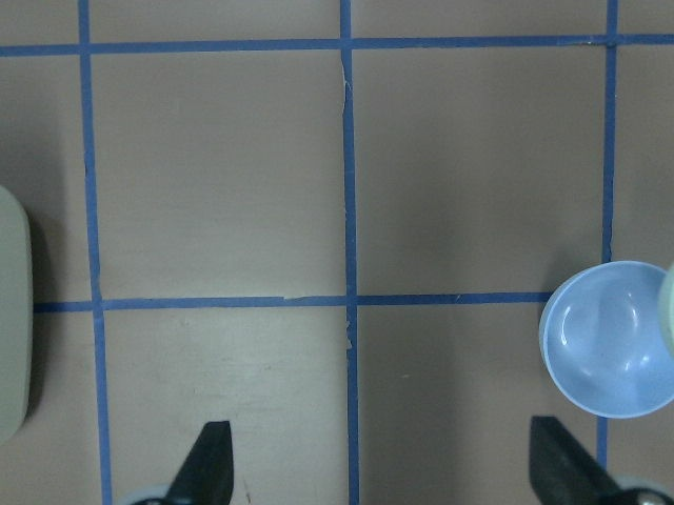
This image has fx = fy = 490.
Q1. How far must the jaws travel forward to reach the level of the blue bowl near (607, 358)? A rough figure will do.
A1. 29 centimeters

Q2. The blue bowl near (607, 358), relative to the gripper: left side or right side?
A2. right

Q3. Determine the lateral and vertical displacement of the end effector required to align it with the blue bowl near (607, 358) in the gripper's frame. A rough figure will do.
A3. 24 centimeters to the right, 7 centimeters down

